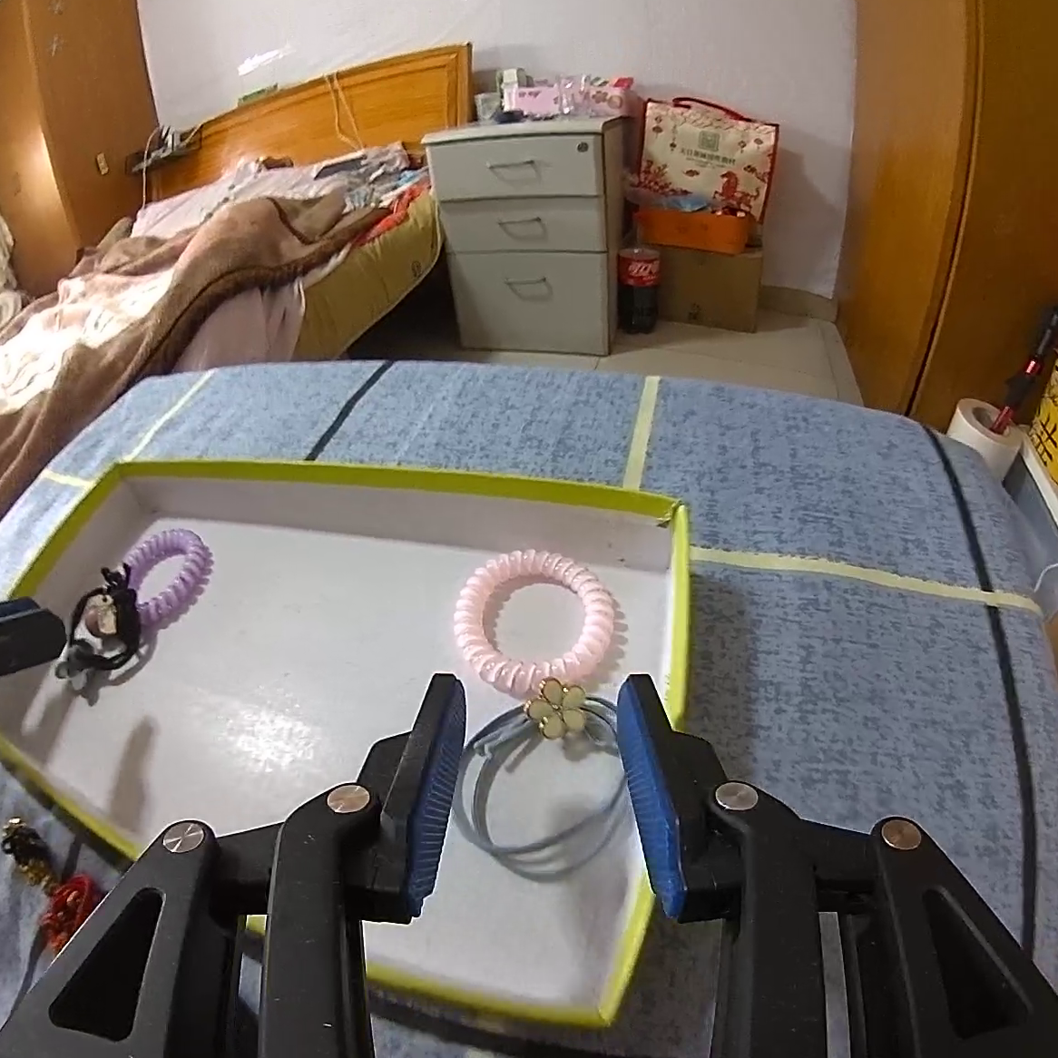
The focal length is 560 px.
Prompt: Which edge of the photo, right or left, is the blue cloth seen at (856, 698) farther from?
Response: left

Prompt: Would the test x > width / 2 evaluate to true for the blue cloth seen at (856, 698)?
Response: yes

